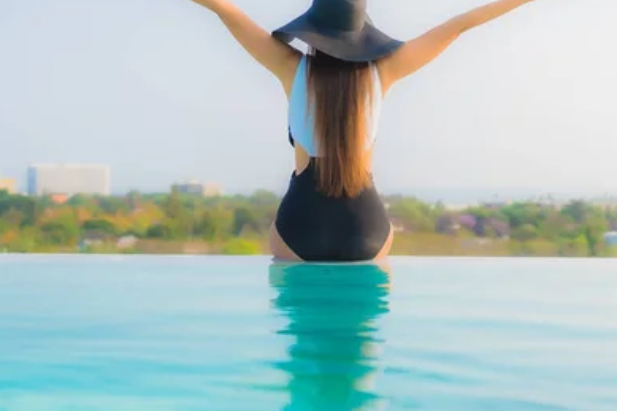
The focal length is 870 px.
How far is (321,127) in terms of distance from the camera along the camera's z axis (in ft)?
14.4

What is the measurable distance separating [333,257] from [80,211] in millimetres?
9819

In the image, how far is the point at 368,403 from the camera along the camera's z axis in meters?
2.04

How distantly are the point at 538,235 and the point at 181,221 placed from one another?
5.51m

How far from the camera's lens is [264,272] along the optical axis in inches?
219

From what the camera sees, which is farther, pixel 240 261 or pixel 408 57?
pixel 240 261

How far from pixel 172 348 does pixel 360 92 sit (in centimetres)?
201

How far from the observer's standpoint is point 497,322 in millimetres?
3492

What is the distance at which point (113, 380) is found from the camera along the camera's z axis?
234 centimetres

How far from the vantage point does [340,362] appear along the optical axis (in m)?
2.46

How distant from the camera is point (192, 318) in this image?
353 centimetres

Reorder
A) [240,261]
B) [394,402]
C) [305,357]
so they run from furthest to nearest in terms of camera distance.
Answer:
[240,261] > [305,357] > [394,402]

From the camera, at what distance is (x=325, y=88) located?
4376 mm

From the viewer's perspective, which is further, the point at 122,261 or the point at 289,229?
the point at 122,261

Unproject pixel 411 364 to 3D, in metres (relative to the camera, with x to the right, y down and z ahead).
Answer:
(0.30, 0.46, 2.53)

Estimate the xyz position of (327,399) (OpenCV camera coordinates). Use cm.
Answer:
(4, 45, 207)

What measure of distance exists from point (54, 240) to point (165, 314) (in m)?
9.51

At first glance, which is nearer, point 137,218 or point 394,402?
point 394,402

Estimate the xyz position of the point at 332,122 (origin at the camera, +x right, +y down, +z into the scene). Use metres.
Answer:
(0.12, -0.42, 4.38)

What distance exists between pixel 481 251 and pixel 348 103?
371 centimetres

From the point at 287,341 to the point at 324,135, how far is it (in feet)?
5.87

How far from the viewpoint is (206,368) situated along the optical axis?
97.2 inches

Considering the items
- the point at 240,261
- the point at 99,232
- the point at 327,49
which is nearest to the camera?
the point at 327,49
